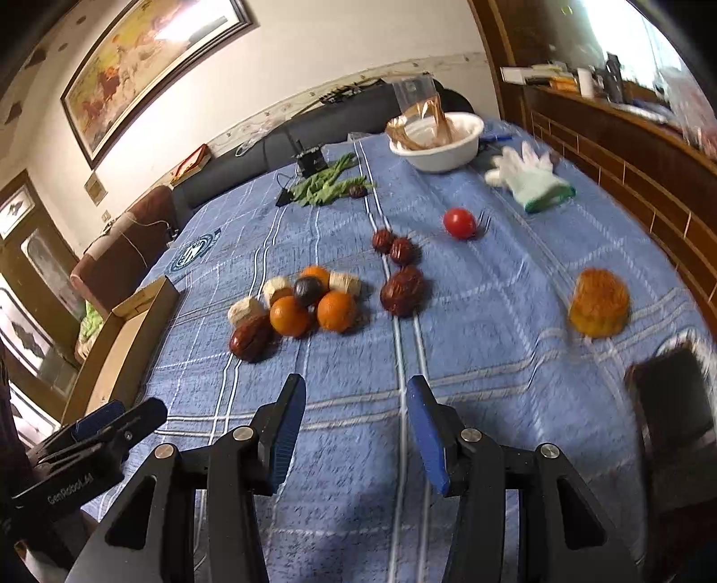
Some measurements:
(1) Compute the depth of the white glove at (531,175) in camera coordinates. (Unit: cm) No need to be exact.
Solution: about 24 cm
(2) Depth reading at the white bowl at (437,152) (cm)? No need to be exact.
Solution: about 31 cm
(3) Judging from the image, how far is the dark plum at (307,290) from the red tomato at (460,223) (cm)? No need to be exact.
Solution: about 15 cm
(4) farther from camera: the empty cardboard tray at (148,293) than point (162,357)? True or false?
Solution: true
